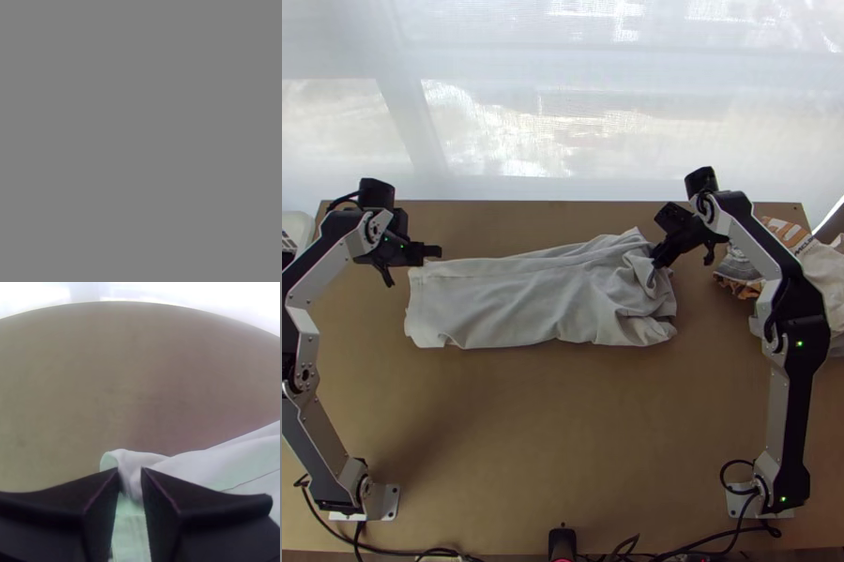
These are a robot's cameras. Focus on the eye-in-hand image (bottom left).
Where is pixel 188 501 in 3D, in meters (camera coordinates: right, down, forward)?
(0.016, 0.025, 0.051)

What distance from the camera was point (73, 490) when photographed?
6.0cm

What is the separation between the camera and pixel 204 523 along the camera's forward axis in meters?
0.039

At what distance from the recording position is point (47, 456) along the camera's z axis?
6.19 inches

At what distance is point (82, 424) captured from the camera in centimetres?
16.8

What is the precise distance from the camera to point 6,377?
6.59 inches

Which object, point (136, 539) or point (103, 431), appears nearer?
point (136, 539)

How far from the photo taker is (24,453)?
15.4 centimetres

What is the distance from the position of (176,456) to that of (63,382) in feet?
0.451

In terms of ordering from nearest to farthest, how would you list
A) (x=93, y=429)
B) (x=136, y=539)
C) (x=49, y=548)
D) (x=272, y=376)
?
(x=49, y=548), (x=136, y=539), (x=93, y=429), (x=272, y=376)

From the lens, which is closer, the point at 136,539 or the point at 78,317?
the point at 136,539

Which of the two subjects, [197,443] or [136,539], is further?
[197,443]

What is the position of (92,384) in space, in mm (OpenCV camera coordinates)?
(-49, -38, 177)

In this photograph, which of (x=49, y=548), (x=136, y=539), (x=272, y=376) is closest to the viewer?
(x=49, y=548)

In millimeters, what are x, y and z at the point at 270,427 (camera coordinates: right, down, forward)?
(172, 6, 188)

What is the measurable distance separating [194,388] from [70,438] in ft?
0.457

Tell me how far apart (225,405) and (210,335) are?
100mm

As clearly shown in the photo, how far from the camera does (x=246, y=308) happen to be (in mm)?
285

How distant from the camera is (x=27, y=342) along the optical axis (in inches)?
7.05

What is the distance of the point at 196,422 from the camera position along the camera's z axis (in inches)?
7.13

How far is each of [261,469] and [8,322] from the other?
1.276 feet

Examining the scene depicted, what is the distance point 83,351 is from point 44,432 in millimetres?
98

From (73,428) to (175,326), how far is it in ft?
0.571
